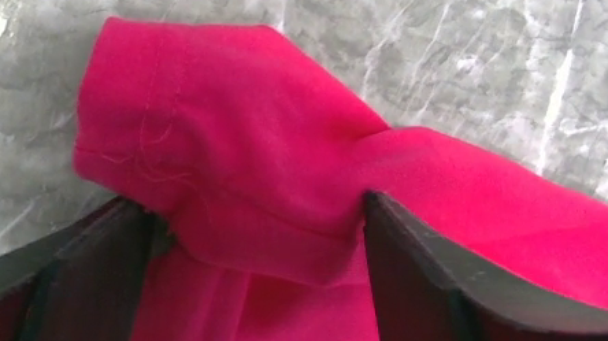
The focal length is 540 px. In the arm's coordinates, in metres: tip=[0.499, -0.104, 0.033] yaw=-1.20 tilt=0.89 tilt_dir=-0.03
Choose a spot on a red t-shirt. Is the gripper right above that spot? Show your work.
Red t-shirt: pixel (252, 119)
Where the gripper would land: (256, 199)
Gap right in the image ≈ -0.002 m
Gap up in the image ≈ 0.022 m
Image right, in the arm's axes = (cos(yaw), sin(yaw)) = (cos(-1.20), sin(-1.20)) = (0.362, -0.932)
Image up, in the arm's axes = (-sin(yaw), cos(yaw)) = (0.932, 0.362)
Move = gap right × image right + gap up × image up = -0.002 × (0.362, -0.932) + 0.022 × (0.932, 0.362) = (0.020, 0.010) m
Goal = tip + move = (0.499, -0.104) + (0.020, 0.010) = (0.519, -0.094) m
Length of the move = √(0.020² + 0.010²) = 0.022 m
Lined up (within 0.02 m)? 0.022 ≥ 0.02, so no
